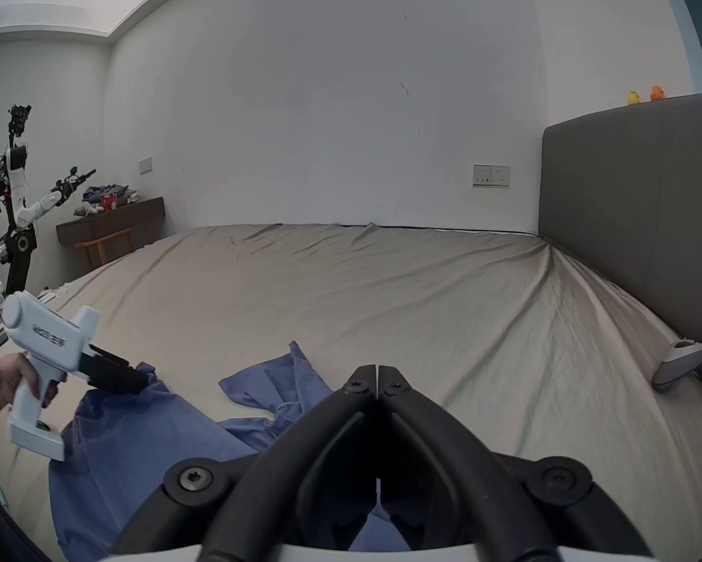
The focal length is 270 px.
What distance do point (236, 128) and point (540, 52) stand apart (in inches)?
62.34

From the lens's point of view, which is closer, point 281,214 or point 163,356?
point 163,356

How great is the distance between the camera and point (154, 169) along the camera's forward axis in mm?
1413

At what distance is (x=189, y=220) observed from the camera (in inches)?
59.08

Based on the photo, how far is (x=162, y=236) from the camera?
1.597 metres

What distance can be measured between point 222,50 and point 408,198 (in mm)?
1374

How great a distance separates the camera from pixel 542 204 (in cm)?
92.4

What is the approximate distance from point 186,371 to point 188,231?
130.1 cm

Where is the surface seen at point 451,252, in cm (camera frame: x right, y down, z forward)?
(33.1, -9.3, 82.8)

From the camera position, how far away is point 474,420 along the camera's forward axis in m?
0.267

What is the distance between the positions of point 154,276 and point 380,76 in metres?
1.215

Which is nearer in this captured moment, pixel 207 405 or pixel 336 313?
pixel 207 405

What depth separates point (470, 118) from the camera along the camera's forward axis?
0.924 m

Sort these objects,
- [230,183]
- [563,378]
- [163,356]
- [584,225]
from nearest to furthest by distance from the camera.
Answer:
[563,378] < [163,356] < [584,225] < [230,183]

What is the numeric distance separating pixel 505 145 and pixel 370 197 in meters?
0.674

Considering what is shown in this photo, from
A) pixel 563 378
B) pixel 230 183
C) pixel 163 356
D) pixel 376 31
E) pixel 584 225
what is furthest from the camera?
pixel 230 183

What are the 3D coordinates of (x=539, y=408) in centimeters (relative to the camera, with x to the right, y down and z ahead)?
(23.2, 17.0, 25.5)

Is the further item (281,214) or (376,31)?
(281,214)

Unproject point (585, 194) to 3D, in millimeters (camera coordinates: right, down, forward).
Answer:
(744, -261, 587)

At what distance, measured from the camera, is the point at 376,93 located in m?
0.976

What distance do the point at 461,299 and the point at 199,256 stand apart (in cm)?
91.9

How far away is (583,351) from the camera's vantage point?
0.319 m

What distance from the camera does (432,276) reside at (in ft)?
2.171
